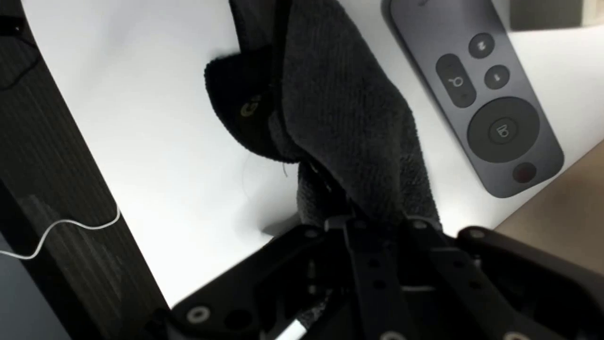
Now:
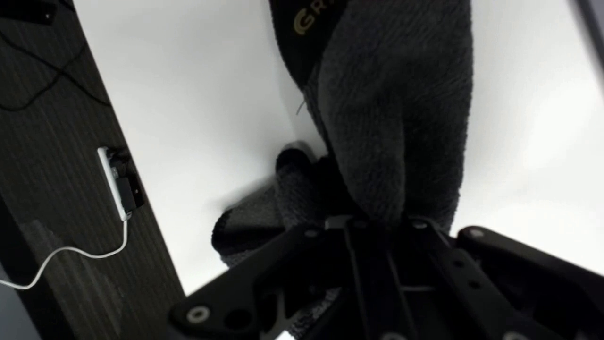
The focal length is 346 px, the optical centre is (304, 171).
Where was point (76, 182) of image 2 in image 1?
[68, 158]
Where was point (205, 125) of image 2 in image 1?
[145, 134]
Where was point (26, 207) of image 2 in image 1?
[21, 183]
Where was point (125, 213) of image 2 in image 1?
hidden
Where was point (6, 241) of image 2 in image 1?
[6, 215]
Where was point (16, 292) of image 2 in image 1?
[20, 261]
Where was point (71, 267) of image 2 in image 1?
[70, 238]
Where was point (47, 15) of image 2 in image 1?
[17, 28]
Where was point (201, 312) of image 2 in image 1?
on the gripper
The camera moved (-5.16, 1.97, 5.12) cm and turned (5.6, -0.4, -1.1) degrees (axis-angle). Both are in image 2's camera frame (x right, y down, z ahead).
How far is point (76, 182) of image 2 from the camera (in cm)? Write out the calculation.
In image 1: (68, 158)
Lens distortion: small
Corrected for the turn = (68, 158) rotated by (-5.6, 0.4, 1.1) degrees = (71, 187)
Parallax in x = 71 - 76 = -5 px, too small to triangulate
Depth ~ 107.7 cm
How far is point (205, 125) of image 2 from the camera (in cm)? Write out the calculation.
In image 1: (145, 134)
Lens distortion: small
Corrected for the turn = (145, 134) rotated by (-5.6, 0.4, 1.1) degrees = (149, 165)
Parallax in x = 149 - 205 = -56 px
Pixels from centre = 149 - 304 = -155 px
Depth = (focal length * move right - pixels from centre * move ahead) / parallax = (346 * (-5.16) - (-155) * 5.12) / (-56) = (-1785.36 - (-793.6)) / (-56) = -991.76 / (-56) = 17.7 cm
